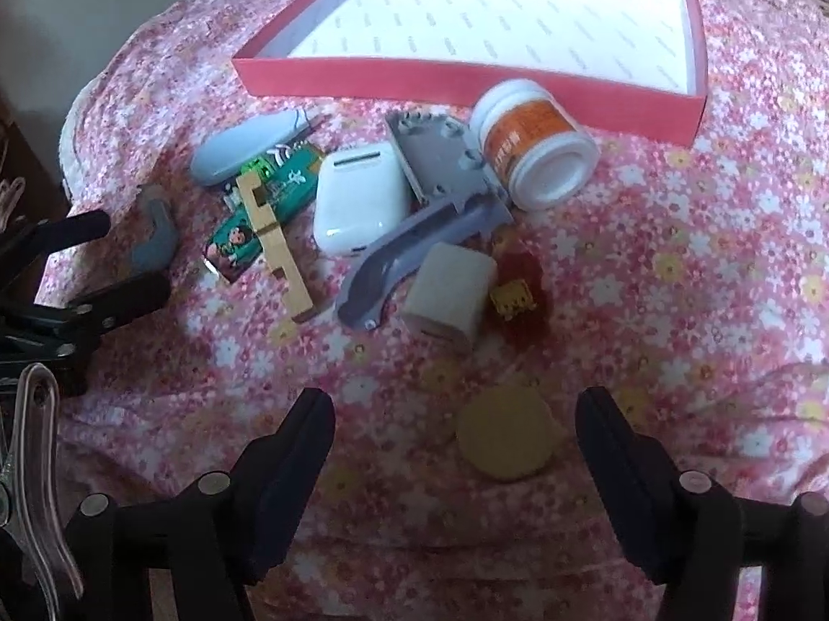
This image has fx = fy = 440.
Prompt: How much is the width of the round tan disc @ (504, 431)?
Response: Around 3.0 cm, I'd say.

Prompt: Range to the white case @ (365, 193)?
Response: 18.0 cm or so.

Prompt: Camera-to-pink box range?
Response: Approximately 27.4 cm.

